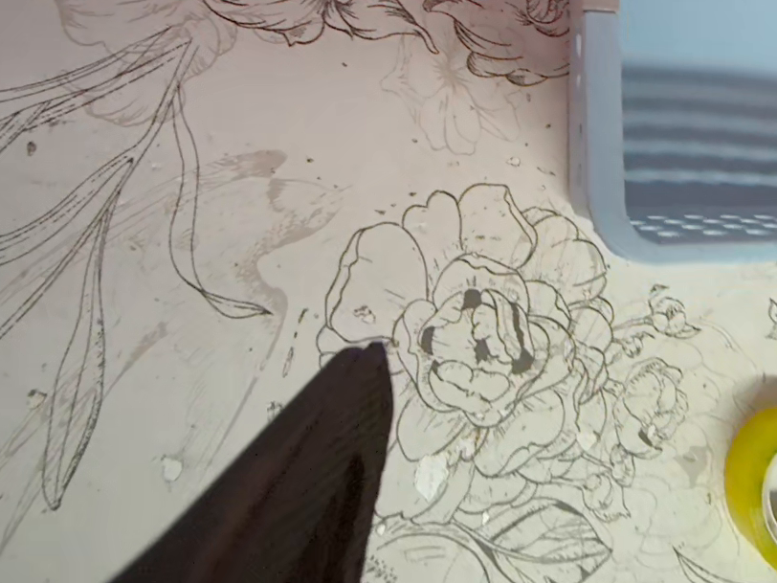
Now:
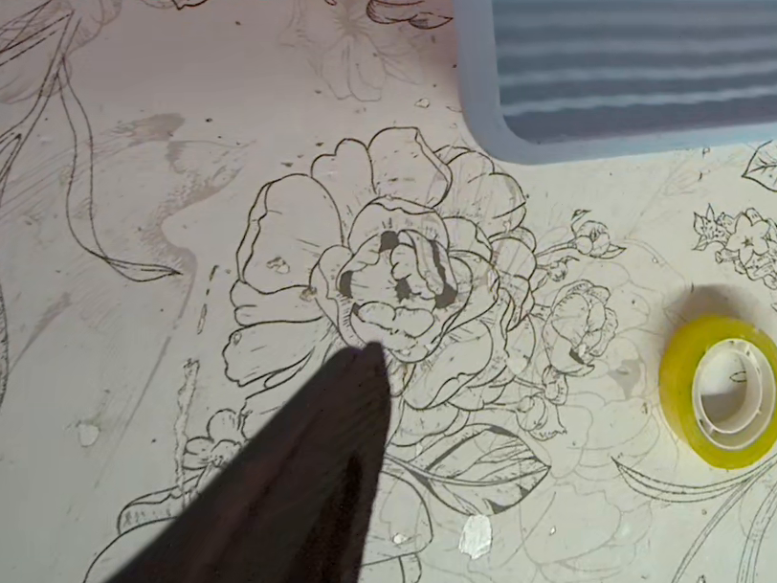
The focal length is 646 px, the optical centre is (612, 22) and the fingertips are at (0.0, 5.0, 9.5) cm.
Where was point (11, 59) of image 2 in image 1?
[129, 82]
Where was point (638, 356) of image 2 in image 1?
[706, 443]
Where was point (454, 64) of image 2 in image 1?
[548, 125]
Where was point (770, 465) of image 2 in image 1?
out of view
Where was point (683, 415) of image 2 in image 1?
[748, 512]
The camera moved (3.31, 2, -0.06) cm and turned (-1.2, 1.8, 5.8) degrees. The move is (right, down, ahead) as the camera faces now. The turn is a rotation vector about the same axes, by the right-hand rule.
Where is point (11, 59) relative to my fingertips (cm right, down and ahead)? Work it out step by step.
In image 1: (129, 82)
Lens distortion: small
Without the rotation = (129, 82) rotated by (1.2, -1.8, -5.8) degrees = (106, 120)
Parallax in x = 106 - 11 = 95 px
Pixels from centre = 106 - 612 = -506 px
Depth = (focal length * move right - pixels from centre * move ahead) / parallax = (646 * 3.31 - (-506) * (-0.06)) / 95 = (2138.26 - 30.36) / 95 = 2107.9 / 95 = 22.2 cm
Right of the camera = (x - centre x) * depth / focal length = (11 - 612) * 22.2 / 646 = -20.7 cm
Down from the camera = (y - centre y) * depth / focal length = (59 - 22) * 22.2 / 646 = 1.3 cm
From the fingertips = (right, down, depth) - fingertips = (-20.7, 1.3, 22.2) - (0.0, 5.0, 9.5) = (-20.7, -3.7, 12.7) cm
Between the fingers? no
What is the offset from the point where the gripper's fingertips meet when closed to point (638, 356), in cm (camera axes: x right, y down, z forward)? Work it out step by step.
In image 1: (706, 443)
Lens distortion: small
Without the rotation = (706, 443) rotated by (1.2, -1.8, -5.8) degrees = (725, 412)
Parallax in x = 725 - 638 = 87 px
Pixels from centre = 725 - 612 = 113 px
Depth = (focal length * move right - pixels from centre * move ahead) / parallax = (646 * 3.31 - 113 * (-0.06)) / 87 = (2138.26 - (-6.78)) / 87 = 2145.04 / 87 = 24.7 cm
Right of the camera ≈ 1.0 cm
Down from the camera ≈ 12.0 cm
From the fingertips = (right, down, depth) - fingertips = (1.0, 12.0, 24.7) - (0.0, 5.0, 9.5) = (1.0, 7.0, 15.2) cm
Between the fingers? no
